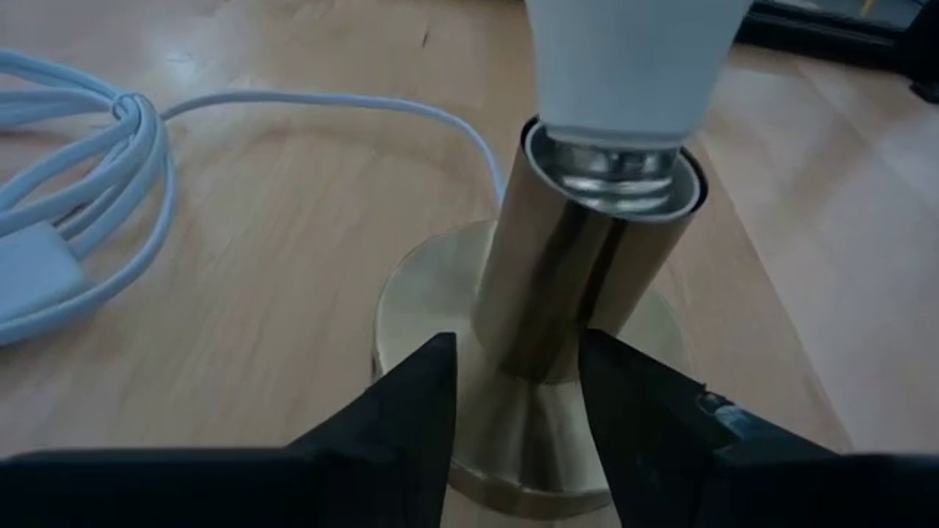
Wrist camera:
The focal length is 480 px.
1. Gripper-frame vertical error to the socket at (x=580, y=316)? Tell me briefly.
Shift 1.0 centimetres up to line up.
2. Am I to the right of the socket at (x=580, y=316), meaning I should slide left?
no
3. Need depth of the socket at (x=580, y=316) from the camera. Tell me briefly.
Looks like 10.4 centimetres.
